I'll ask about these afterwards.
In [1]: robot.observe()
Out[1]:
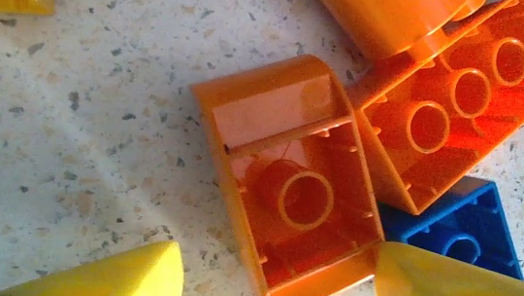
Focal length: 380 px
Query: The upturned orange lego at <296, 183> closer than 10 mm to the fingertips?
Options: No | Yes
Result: No
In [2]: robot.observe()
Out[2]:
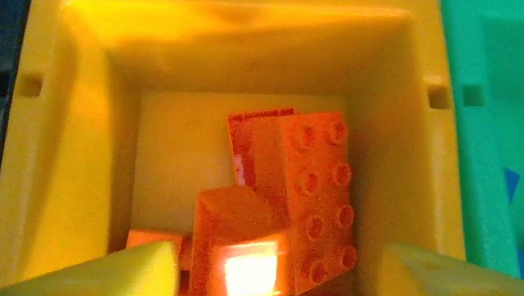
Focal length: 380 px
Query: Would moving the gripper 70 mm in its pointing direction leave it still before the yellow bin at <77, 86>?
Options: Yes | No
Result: No
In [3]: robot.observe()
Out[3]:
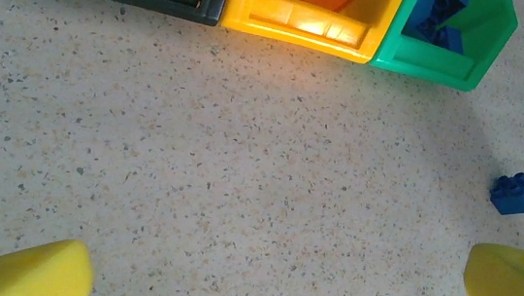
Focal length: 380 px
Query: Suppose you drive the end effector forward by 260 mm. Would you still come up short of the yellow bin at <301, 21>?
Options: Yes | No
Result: No
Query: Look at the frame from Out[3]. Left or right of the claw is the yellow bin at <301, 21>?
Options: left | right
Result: right
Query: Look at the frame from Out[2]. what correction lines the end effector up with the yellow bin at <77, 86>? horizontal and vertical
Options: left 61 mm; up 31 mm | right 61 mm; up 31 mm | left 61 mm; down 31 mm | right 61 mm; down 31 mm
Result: left 61 mm; up 31 mm
